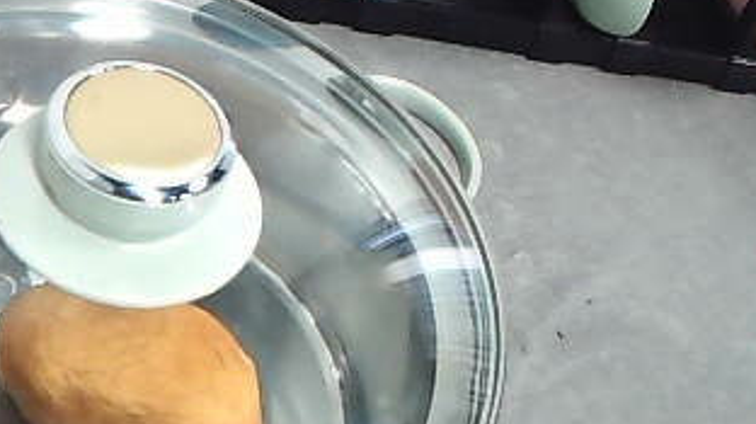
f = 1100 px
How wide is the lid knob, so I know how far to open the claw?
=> 2.4 inches.
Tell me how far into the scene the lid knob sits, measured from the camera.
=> 10.6 inches.
